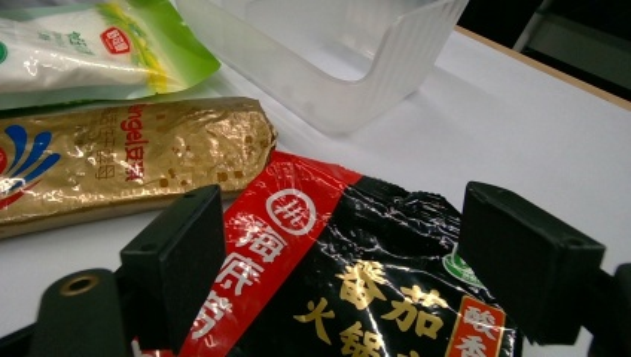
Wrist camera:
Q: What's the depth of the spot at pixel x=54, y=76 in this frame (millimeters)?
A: ~212 mm.
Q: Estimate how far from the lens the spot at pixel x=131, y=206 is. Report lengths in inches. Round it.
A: ~7 in.
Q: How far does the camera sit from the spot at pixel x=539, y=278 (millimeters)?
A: ~67 mm.
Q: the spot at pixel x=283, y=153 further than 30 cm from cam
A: No.
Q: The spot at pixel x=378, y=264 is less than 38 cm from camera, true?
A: Yes.
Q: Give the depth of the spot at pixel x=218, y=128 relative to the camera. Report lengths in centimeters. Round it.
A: ~19 cm.
